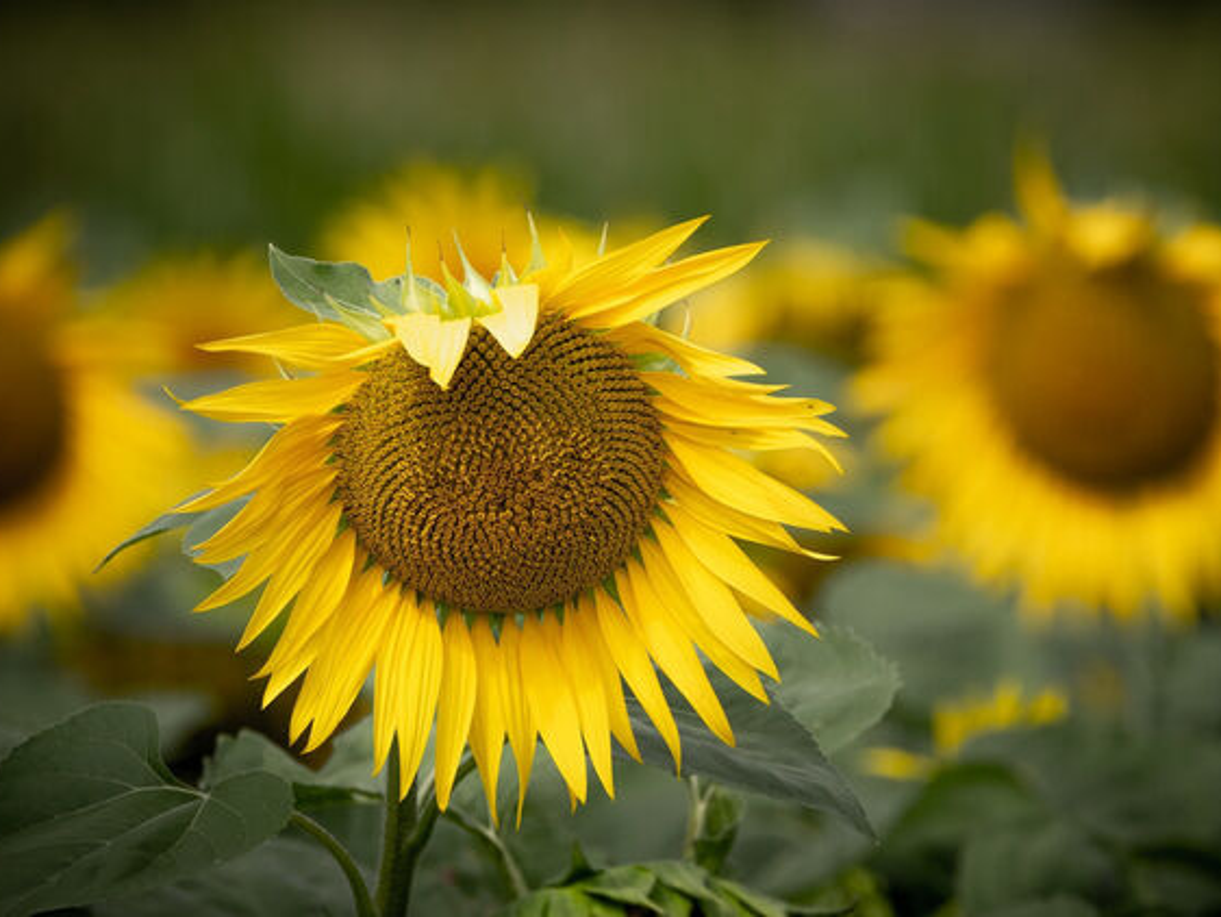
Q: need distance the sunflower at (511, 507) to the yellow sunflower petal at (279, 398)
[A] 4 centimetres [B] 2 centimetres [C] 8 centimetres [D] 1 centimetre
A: [C]
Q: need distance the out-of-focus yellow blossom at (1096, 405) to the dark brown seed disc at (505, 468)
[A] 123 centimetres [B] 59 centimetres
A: [B]
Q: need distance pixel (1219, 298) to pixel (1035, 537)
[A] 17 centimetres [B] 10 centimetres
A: [A]
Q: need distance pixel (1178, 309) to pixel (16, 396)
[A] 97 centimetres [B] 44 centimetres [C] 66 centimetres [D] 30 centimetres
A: [C]
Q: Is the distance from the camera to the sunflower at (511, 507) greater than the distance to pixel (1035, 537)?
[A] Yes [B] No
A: [B]
